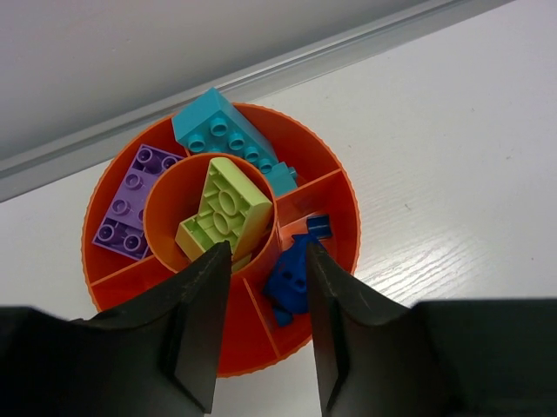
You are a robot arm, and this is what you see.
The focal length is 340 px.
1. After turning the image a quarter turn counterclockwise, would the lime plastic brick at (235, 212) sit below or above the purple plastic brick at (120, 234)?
Above
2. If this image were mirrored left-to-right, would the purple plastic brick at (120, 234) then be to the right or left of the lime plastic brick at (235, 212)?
Right
